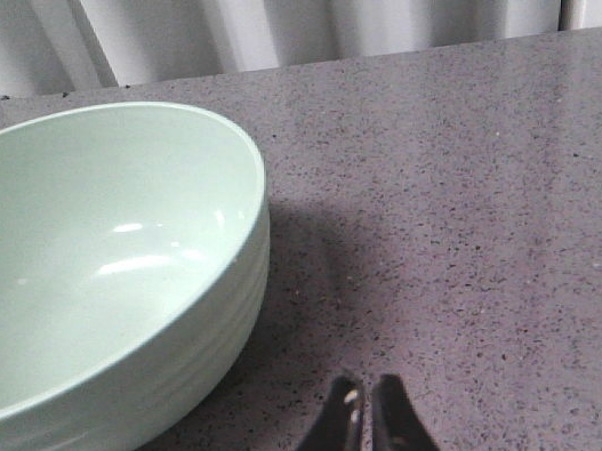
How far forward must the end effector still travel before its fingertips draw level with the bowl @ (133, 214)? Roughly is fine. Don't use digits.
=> twenty-one centimetres
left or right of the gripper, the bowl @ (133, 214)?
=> left
